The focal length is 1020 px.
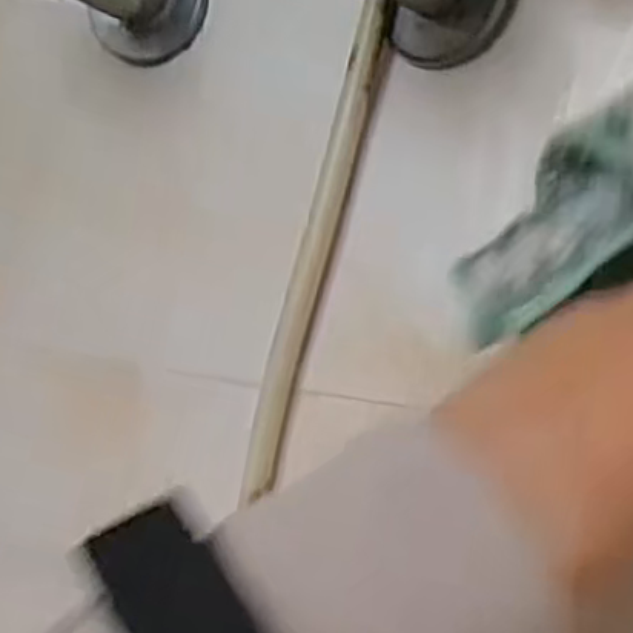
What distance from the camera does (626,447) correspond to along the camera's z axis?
181 millimetres

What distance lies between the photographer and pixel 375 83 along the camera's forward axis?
319 mm

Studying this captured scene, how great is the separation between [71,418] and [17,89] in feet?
0.445

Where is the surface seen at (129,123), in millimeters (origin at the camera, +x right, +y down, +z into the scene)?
(-72, -74, 395)

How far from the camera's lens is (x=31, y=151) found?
416mm

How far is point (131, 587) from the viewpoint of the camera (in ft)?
0.583

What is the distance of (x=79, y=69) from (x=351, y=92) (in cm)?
13.5

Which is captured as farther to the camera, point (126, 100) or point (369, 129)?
point (126, 100)

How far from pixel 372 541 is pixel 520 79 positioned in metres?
0.169

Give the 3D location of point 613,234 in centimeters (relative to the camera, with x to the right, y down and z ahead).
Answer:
(7.1, -2.0, 23.9)

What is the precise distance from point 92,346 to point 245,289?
66mm

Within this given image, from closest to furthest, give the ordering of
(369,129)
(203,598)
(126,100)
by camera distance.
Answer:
(203,598), (369,129), (126,100)

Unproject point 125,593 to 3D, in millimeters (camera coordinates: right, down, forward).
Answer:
(-33, 48, 177)

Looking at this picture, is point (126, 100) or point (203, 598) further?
point (126, 100)

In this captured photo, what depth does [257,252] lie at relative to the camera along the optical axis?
1.224 ft

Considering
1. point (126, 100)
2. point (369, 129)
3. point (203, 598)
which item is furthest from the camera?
point (126, 100)

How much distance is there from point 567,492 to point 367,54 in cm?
18.0

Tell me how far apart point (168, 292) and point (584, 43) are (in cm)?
18.1

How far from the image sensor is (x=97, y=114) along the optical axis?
1.305 feet

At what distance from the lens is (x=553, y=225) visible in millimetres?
244

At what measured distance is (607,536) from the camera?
179mm

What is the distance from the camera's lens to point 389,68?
0.319 meters

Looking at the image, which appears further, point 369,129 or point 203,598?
point 369,129
